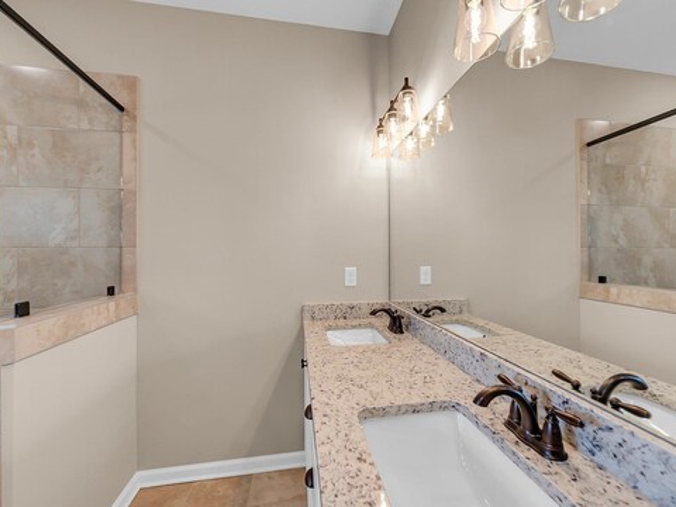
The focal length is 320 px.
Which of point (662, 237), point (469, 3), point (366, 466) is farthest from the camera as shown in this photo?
point (469, 3)

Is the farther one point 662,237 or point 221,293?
point 221,293

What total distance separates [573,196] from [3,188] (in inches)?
88.8

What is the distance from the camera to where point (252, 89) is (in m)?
2.02

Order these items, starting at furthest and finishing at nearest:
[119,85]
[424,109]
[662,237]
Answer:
[119,85] > [424,109] > [662,237]

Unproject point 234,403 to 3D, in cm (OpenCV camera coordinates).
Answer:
(-63, 92, 198)

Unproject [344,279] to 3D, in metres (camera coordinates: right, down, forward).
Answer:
(0.05, 0.17, 2.08)

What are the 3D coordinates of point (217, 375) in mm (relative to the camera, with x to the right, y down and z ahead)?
(-724, 742, 1965)

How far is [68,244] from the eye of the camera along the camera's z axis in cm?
179

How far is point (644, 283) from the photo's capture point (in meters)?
0.55

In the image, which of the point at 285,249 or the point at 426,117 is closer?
the point at 426,117

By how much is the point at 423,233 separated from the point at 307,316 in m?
0.91

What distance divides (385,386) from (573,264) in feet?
2.14

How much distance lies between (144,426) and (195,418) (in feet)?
0.90

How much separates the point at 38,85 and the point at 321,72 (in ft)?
4.88

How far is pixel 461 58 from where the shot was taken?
3.53 ft

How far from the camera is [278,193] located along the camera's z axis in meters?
2.02

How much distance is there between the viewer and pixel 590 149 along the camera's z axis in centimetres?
65

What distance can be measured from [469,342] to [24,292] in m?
2.03

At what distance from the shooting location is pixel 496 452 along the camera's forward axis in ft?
2.39

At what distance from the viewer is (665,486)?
500 millimetres

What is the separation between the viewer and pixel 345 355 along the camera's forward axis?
134cm

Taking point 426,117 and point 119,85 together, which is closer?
point 426,117
